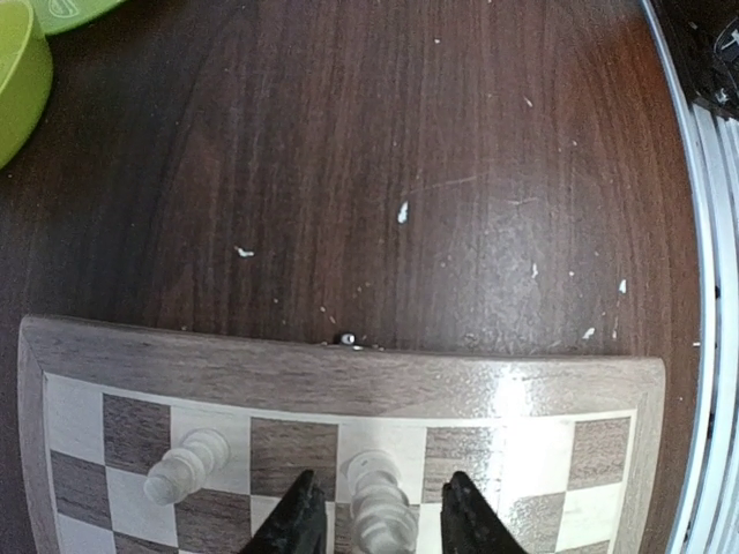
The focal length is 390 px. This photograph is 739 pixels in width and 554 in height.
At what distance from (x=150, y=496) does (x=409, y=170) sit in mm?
155

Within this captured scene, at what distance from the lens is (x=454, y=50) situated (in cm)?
17.7

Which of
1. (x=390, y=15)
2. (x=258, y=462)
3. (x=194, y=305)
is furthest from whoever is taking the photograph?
(x=390, y=15)

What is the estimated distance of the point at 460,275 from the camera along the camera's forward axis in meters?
0.162

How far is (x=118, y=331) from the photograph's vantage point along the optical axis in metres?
0.122

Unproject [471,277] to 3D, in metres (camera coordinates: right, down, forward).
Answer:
(0.039, -0.005, 0.163)

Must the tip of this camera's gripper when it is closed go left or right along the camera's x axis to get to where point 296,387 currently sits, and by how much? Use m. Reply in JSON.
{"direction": "left", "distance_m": 0.030}

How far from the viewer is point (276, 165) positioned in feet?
0.526

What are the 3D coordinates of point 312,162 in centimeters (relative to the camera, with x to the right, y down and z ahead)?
(-3.0, -5.5, 16.2)

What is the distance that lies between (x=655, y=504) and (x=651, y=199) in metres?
0.175

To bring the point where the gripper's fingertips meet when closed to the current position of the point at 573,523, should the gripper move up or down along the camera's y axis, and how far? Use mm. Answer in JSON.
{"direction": "down", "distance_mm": 46}

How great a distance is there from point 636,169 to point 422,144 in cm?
12.6

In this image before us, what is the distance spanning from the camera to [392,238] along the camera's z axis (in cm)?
16.1

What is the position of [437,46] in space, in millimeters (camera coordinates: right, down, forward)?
(30, -127, 176)

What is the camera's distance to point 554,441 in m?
0.133

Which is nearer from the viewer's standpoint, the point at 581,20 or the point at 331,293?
the point at 331,293

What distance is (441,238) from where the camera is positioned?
16.3 cm

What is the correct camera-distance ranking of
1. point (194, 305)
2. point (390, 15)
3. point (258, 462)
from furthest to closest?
1. point (390, 15)
2. point (194, 305)
3. point (258, 462)

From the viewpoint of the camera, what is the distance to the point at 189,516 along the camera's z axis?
0.117 m

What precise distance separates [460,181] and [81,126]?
0.199 m

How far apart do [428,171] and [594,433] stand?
133 mm

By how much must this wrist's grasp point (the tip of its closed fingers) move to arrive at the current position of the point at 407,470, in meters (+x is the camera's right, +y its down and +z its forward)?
(0.008, 0.011, 0.034)

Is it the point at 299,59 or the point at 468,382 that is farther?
the point at 299,59

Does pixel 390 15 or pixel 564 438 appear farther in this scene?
pixel 390 15

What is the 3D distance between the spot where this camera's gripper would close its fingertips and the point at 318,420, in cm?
4.1

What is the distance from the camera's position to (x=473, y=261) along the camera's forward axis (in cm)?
16.4

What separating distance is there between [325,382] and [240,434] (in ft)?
0.117
